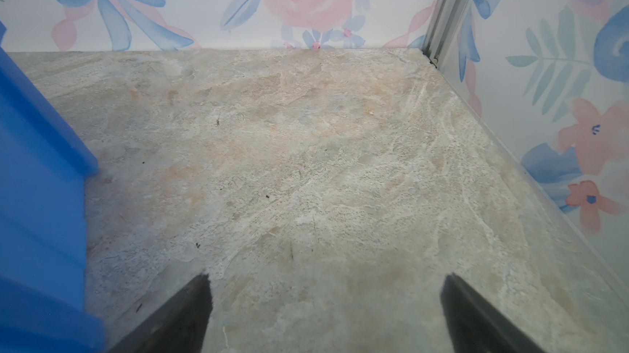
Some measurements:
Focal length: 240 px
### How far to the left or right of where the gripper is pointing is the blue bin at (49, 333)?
Left: 4.8 inches

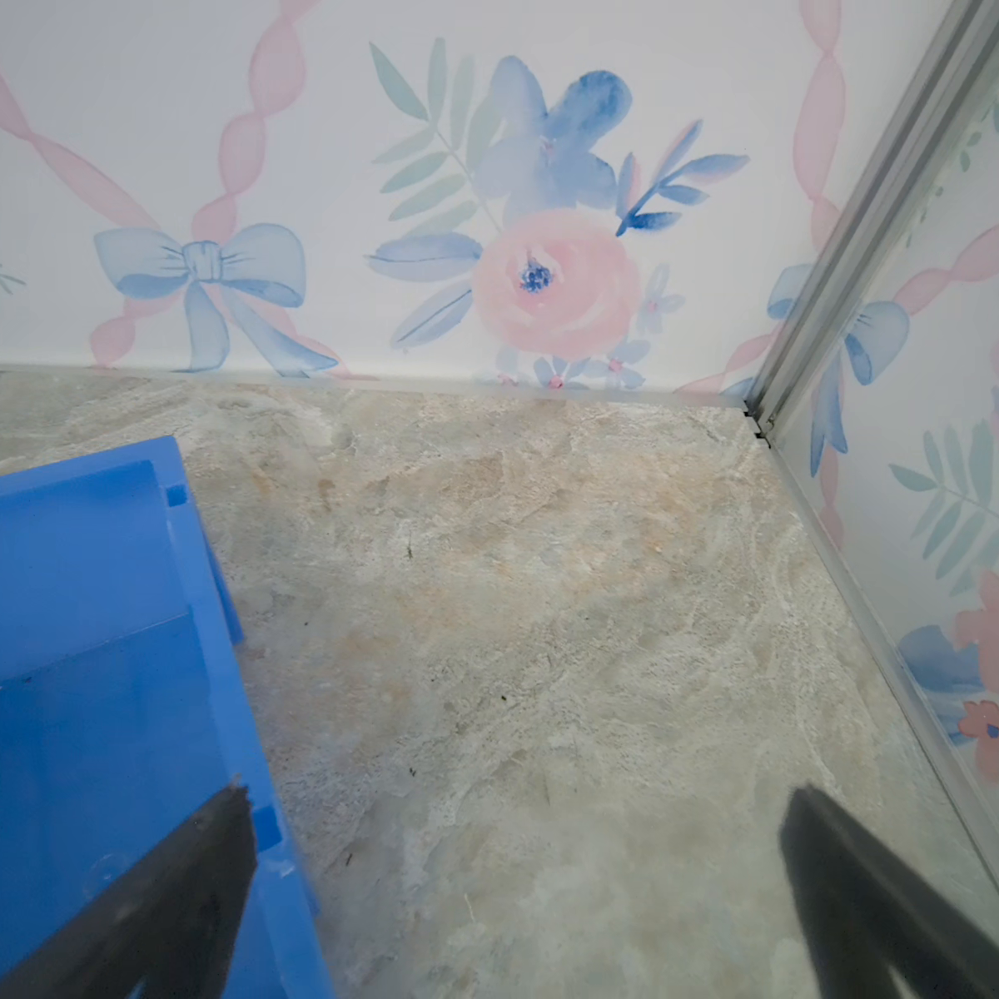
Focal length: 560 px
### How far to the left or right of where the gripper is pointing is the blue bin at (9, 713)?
Left: 9.8 inches

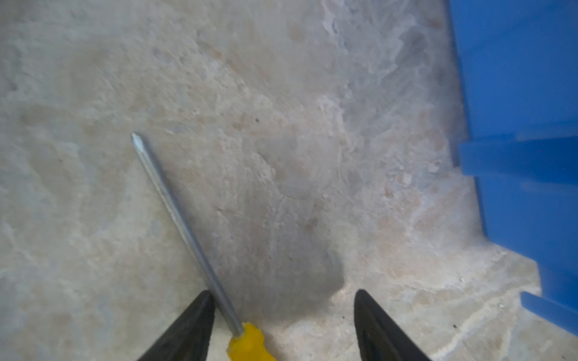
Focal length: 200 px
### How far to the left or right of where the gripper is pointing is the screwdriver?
Left: 0.7 inches

